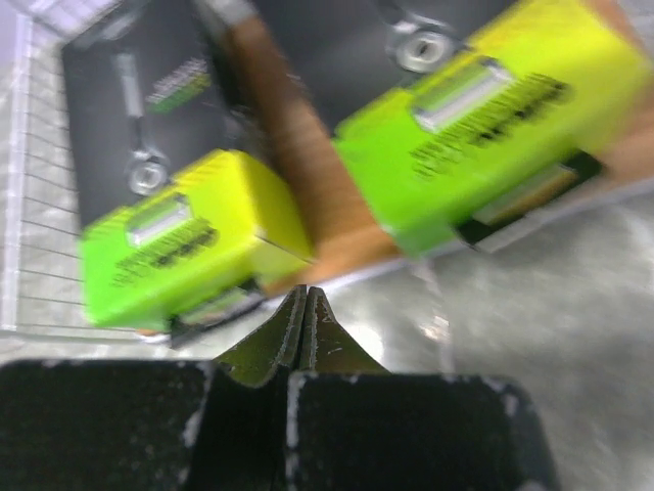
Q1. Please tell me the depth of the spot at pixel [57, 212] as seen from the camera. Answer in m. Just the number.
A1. 0.316

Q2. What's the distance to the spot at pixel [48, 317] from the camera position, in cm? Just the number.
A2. 29.2

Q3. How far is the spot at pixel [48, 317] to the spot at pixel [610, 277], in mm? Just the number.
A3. 351

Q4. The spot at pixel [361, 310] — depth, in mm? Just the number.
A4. 207

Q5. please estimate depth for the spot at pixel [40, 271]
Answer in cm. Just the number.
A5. 30.7

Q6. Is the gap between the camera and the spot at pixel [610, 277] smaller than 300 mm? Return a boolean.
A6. True

